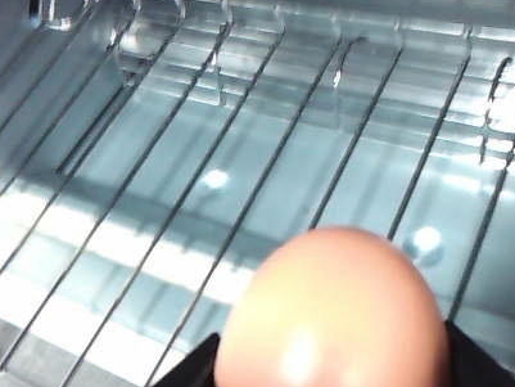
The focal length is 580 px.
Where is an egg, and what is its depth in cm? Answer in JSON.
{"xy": [334, 356], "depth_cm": 8.7}
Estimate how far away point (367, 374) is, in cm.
8.7
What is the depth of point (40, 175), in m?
0.280
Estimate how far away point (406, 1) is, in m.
0.323
